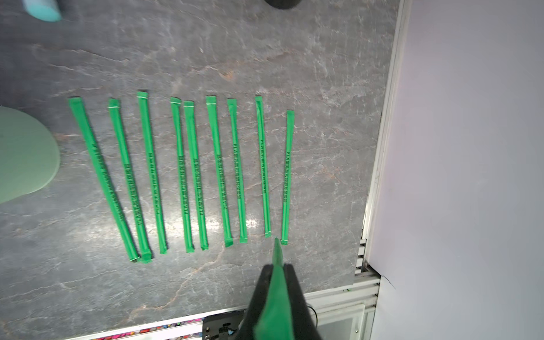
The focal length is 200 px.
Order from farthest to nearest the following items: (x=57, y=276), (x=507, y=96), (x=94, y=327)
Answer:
(x=94, y=327) → (x=57, y=276) → (x=507, y=96)

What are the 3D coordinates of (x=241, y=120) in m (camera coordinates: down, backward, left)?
(-0.077, -0.325, 0.049)

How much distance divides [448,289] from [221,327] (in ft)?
1.539

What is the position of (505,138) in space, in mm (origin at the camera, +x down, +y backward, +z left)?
(-41, -264, -324)

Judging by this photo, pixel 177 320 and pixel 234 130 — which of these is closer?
pixel 234 130

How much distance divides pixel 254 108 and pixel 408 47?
0.330 metres

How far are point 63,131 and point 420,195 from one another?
1.942ft

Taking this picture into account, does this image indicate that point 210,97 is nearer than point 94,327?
Yes

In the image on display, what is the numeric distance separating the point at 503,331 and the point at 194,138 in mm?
540

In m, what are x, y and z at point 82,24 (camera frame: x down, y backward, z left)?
(-0.171, -0.248, 0.239)

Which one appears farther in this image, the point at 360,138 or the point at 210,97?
the point at 360,138

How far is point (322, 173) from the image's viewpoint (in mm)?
388

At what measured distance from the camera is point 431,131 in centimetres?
35.5

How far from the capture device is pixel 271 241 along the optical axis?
38.4 centimetres

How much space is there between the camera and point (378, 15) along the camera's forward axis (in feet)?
1.165

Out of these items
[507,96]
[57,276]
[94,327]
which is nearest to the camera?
[507,96]

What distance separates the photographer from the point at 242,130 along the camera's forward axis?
329 mm

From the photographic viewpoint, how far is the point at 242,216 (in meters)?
0.354

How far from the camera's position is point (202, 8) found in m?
0.279

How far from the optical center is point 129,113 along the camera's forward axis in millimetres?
280

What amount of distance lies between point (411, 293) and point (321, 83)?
1.473 feet

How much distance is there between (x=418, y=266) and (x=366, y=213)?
5.25 inches

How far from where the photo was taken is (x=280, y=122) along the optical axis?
0.345 m
